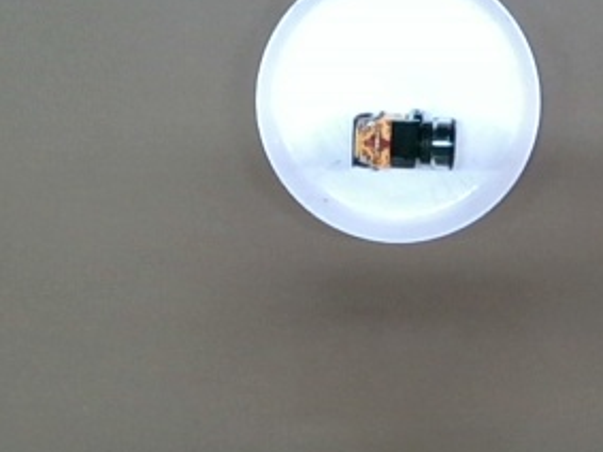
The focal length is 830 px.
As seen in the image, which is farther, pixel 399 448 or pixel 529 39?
pixel 399 448

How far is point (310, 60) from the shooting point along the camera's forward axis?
21.10 inches

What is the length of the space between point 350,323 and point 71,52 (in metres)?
0.263

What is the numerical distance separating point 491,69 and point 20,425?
42.8 centimetres

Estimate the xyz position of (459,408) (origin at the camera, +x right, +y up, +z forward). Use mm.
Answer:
(115, -132, 592)

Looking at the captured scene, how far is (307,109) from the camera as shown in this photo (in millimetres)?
545

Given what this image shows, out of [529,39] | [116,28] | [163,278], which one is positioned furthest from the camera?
[163,278]

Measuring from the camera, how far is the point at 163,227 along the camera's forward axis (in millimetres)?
588

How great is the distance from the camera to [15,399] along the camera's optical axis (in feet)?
2.095

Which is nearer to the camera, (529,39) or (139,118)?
(529,39)

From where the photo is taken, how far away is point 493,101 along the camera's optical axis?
20.68 inches

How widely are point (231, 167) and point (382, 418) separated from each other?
21.1 centimetres

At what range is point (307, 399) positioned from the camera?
1.990ft

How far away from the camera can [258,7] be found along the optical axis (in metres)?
0.541

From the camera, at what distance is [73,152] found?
0.584m

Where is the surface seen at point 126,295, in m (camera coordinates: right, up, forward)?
(-0.121, -0.048, 0.605)

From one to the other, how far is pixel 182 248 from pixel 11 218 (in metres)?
0.120

